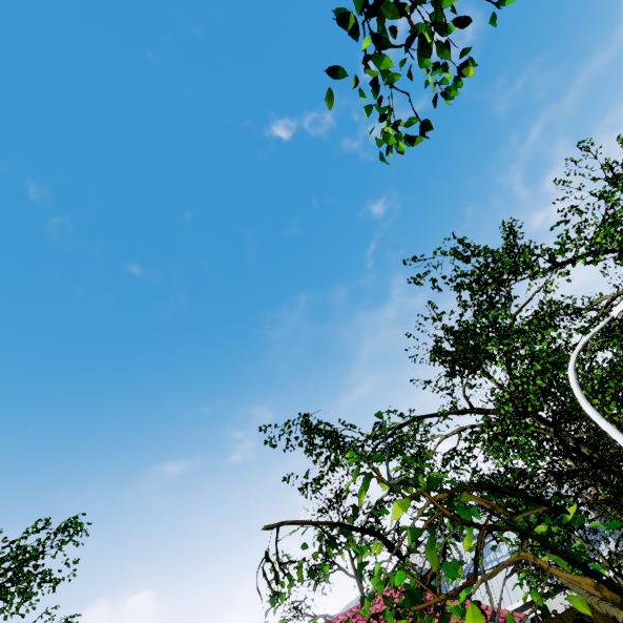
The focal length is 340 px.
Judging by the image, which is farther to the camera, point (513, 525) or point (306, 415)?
point (306, 415)

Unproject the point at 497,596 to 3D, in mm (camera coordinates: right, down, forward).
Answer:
(12243, 18853, 22424)

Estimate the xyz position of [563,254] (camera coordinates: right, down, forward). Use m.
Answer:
(5.42, -1.21, 7.35)

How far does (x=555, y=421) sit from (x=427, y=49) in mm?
12514

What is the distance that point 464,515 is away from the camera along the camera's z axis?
216 centimetres

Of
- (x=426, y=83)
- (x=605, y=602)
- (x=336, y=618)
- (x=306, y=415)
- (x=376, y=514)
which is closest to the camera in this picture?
(x=605, y=602)

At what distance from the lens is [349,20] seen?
187 centimetres

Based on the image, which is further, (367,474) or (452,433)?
(452,433)

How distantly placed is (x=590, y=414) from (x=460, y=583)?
2571 cm

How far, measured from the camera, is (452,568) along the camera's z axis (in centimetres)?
190

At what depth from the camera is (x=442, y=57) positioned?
2097 millimetres

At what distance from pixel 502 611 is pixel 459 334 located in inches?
509

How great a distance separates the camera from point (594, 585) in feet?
4.51

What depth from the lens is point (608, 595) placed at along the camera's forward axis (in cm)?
130

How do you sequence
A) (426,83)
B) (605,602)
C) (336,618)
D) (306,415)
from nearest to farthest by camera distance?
(605,602), (426,83), (306,415), (336,618)

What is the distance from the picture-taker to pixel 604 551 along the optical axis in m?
19.4

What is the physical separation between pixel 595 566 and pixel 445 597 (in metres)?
1.56

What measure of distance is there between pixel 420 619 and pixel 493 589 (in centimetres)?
2871

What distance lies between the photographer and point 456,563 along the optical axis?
2.83 meters

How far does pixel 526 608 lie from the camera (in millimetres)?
21196

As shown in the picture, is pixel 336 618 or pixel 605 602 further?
pixel 336 618

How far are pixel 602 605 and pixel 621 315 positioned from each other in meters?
8.59

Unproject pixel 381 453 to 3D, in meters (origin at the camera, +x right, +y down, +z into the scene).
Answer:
(3.74, 7.63, 18.07)
